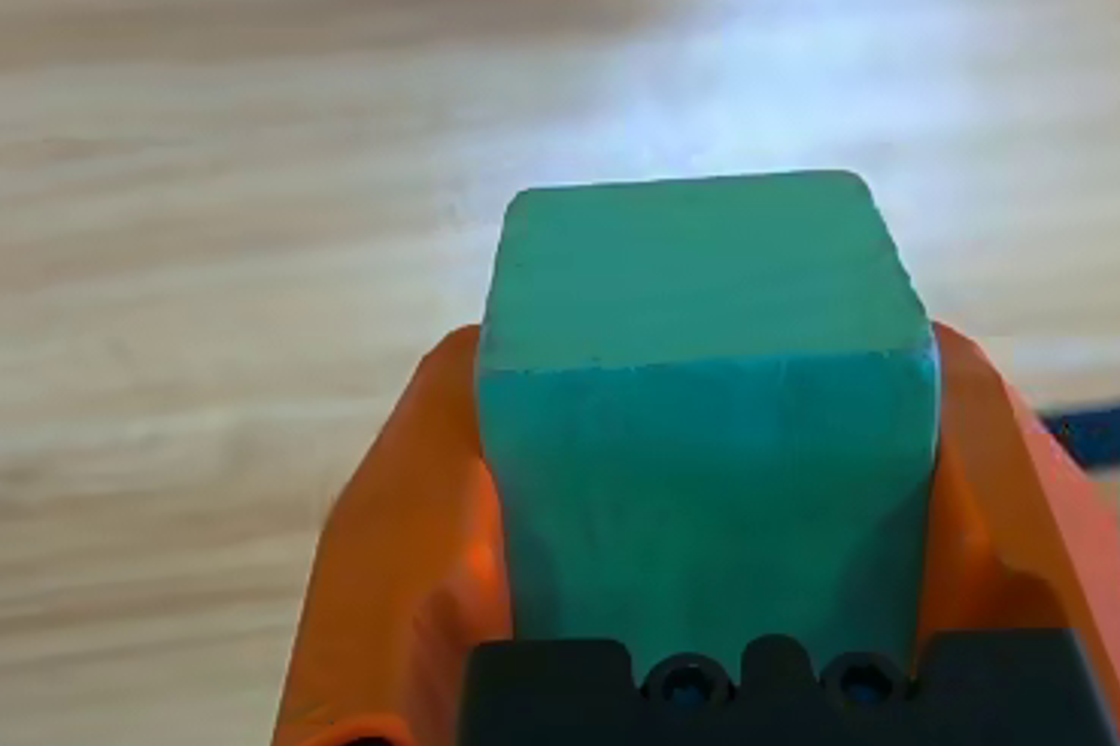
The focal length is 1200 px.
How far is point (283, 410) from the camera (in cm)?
26.1
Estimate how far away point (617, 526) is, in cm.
11.4
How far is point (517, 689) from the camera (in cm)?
7.8
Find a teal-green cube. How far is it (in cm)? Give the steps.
Pixel: (702, 423)
Endpoints: (479, 434), (940, 417)
Size in the image = √((940 - 479)² + (434 - 417)²) = 461 px
Actual size ≈ 4.2 cm
Depth = focal length × actual size / size in the image = 1200 × 4.2 / 461 = 10.9 cm
